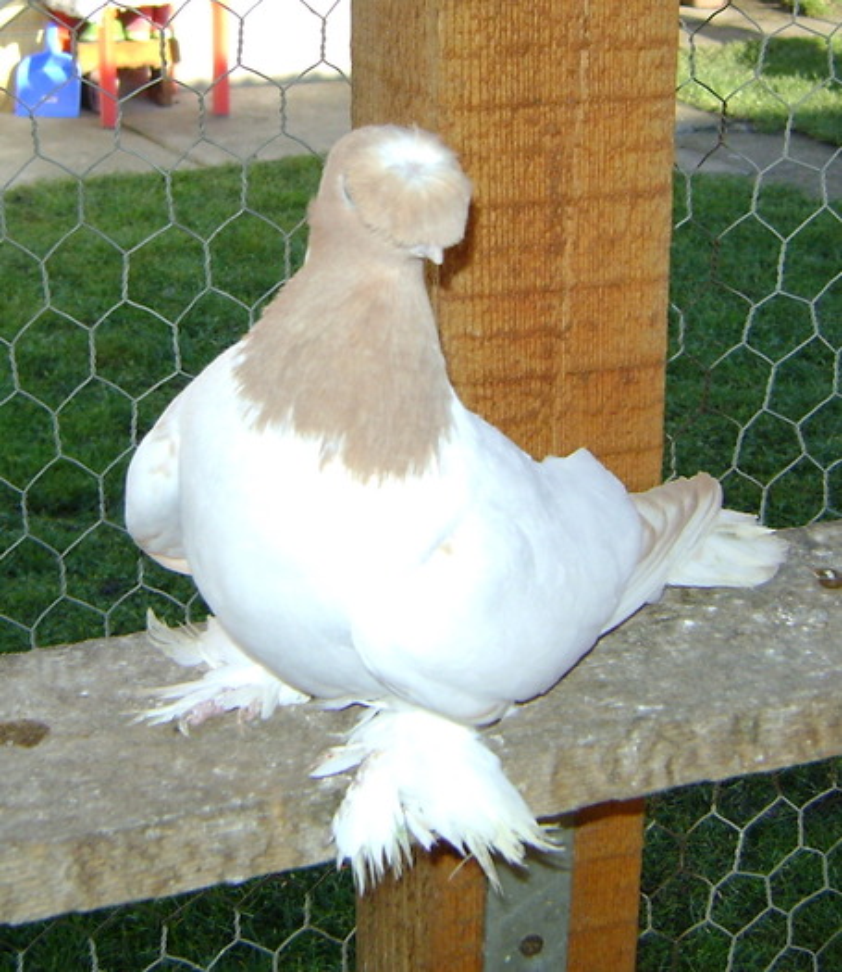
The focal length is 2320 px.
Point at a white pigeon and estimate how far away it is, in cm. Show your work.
Location: (398, 526)
Edges: (337, 143), (493, 876)
Size in the image = √((493 − 337)² + (876 − 143)²) = 749 px
True size ≈ 31.0 cm
Distance from the camera = focal length × true size ÷ size in the image = 2320 × 31.0 ÷ 749 = 96.0 cm
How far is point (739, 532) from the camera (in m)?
1.166
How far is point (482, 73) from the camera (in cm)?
99.4
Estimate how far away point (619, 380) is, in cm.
108.6
